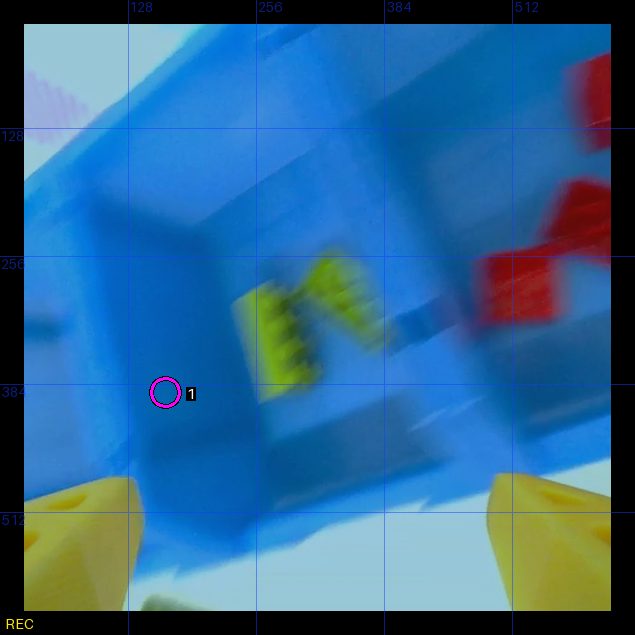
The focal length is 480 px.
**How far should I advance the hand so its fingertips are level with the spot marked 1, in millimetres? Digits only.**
146

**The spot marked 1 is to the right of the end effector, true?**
no

